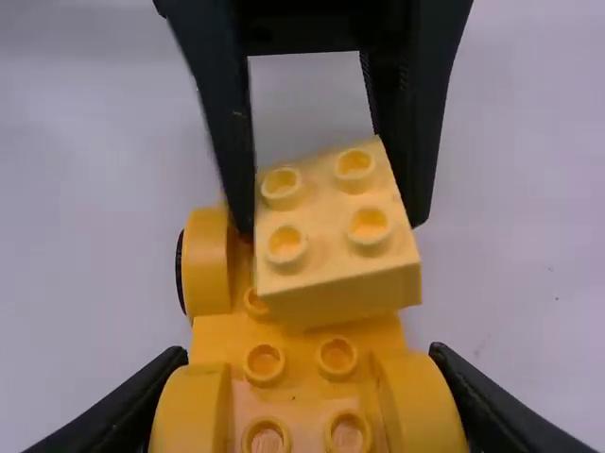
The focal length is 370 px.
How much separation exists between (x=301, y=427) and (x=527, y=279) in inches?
3.66

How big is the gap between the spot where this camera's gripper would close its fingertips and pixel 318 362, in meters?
0.02

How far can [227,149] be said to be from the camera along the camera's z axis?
84 mm

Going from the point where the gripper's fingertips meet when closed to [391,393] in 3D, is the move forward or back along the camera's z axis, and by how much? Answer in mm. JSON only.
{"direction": "back", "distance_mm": 25}

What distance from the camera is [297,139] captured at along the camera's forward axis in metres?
0.17

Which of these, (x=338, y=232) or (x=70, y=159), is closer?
(x=338, y=232)

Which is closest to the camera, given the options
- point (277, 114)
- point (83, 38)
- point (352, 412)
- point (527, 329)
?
point (352, 412)

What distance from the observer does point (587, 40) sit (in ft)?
0.81

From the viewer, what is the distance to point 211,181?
15.6 centimetres

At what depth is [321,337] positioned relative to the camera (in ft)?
0.28

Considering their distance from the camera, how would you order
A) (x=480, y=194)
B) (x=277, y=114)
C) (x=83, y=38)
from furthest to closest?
(x=83, y=38), (x=277, y=114), (x=480, y=194)

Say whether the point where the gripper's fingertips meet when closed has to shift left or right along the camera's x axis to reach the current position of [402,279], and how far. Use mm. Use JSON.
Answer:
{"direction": "right", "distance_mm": 20}

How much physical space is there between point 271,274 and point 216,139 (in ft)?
0.11

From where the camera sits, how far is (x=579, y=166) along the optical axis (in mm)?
161

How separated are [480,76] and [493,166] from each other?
0.09m

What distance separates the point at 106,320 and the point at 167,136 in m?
0.10

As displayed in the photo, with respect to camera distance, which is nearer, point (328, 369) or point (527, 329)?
point (328, 369)

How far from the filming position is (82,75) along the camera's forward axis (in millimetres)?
219

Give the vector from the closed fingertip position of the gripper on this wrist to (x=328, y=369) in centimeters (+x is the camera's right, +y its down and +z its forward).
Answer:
(0.5, -0.5, -1.6)

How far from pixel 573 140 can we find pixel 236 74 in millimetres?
171

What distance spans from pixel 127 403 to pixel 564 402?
4.20 inches

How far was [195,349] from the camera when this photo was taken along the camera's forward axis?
0.282ft

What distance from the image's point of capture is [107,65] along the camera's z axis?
0.742 ft

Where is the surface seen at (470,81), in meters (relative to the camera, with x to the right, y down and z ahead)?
(0.096, -0.086, 0.211)

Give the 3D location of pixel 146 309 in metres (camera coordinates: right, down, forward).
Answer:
(-0.049, 0.025, 0.116)

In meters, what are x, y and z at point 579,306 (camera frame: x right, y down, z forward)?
(0.087, 0.024, 0.116)
